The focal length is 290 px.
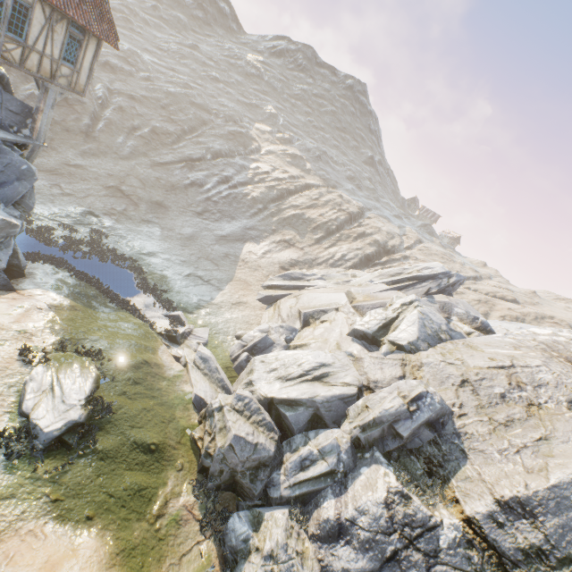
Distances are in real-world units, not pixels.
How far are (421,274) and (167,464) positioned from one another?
2213cm

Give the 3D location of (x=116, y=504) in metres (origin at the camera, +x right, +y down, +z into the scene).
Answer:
(-5.14, 6.63, 8.68)

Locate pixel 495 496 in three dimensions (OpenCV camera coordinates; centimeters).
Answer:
(680, 682, 927)

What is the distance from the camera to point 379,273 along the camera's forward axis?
29.0m

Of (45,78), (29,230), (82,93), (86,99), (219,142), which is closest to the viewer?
(45,78)

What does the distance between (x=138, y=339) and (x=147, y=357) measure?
1344mm

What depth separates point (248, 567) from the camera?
866 cm

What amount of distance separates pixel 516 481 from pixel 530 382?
197 inches

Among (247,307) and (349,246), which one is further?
(349,246)

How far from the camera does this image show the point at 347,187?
197 ft

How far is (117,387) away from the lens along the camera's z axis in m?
11.8

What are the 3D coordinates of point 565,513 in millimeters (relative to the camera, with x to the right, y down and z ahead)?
(8408, 6847, 8609)

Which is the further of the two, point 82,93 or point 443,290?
point 443,290

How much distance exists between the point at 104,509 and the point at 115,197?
1060 inches

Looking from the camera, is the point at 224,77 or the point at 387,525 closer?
the point at 387,525

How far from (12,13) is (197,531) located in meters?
20.2

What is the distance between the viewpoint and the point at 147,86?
139 ft

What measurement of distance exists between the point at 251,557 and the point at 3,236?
53.3 ft

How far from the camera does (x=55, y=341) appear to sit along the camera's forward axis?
11984mm

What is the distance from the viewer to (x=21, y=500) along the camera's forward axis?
750 centimetres

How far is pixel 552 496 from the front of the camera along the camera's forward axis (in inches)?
350

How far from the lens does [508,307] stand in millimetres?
33438

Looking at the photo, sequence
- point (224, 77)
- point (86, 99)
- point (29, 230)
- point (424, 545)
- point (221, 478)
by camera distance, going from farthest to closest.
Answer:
point (224, 77)
point (86, 99)
point (29, 230)
point (221, 478)
point (424, 545)
